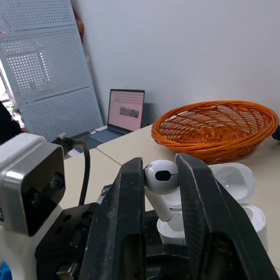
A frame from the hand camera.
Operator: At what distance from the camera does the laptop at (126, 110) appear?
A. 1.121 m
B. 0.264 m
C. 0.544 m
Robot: A
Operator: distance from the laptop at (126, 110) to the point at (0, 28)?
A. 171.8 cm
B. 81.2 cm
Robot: B
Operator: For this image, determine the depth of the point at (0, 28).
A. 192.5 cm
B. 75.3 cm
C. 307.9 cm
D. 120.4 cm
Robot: D
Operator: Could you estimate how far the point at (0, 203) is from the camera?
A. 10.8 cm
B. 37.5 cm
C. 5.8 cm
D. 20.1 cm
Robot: A
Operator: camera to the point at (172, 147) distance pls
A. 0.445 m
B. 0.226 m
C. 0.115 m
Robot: A
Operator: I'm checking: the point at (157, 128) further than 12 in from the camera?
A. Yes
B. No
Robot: A
